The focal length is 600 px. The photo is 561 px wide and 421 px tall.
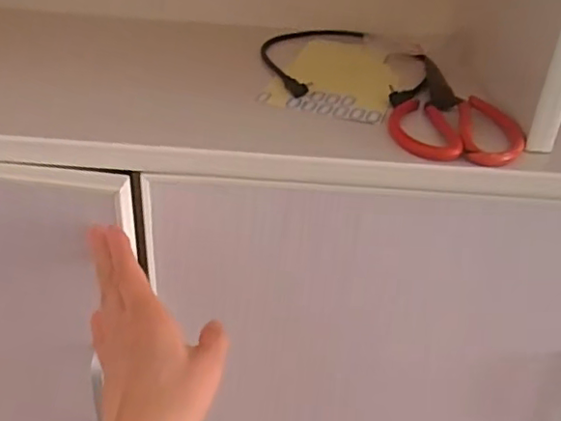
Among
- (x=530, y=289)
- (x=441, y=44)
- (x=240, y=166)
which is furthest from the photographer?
(x=441, y=44)

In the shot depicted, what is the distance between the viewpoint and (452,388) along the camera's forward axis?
536 mm

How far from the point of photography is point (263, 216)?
17.80 inches

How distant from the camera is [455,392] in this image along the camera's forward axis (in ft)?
1.771

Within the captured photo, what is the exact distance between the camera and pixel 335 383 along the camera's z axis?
53.7cm

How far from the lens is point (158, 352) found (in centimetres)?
34.2

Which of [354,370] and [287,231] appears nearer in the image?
[287,231]

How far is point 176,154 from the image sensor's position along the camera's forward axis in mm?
422

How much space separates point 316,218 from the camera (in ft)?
1.488

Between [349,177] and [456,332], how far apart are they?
0.175 meters

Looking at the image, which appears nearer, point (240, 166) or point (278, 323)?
point (240, 166)

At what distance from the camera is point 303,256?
1.551 feet

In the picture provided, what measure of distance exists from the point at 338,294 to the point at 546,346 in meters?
0.186

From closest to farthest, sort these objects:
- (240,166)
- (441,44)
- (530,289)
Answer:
(240,166) → (530,289) → (441,44)

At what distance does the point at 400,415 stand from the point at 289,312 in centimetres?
15.8

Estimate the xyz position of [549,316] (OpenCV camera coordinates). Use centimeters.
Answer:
(22.2, 8.7, 48.8)

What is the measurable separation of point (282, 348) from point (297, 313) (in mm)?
41

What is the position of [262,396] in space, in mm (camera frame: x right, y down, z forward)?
(-17, 169, 541)

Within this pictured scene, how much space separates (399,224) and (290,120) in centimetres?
12.1

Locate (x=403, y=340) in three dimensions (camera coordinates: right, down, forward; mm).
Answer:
(105, 111, 508)

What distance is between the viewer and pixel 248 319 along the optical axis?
1.654ft

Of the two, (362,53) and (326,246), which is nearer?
(326,246)
